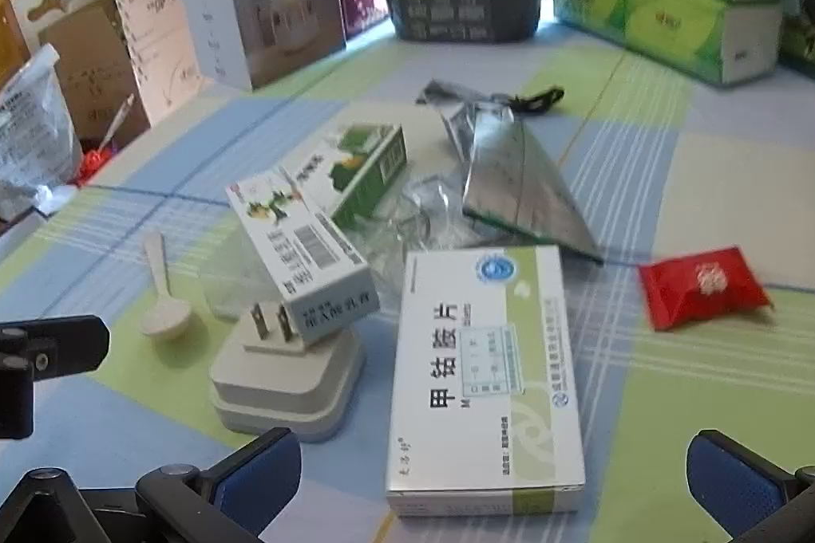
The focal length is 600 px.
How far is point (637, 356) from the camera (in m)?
0.281
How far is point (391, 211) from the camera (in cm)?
38.4
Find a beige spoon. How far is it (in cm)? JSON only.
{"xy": [168, 316], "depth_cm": 30.3}
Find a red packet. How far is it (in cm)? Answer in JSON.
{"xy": [692, 288], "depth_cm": 28.9}
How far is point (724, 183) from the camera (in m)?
0.389
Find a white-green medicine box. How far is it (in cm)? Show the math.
Pixel: (484, 424)
Edge pixels: (394, 385), (575, 378)
Size in pixels = sqrt((575 - 394)^2 + (385 - 378)^2) = 181 px
Actual size ≈ 7.1 cm
Depth = focal length * actual size / size in pixels = 600 * 7.1 / 181 = 23.5 cm
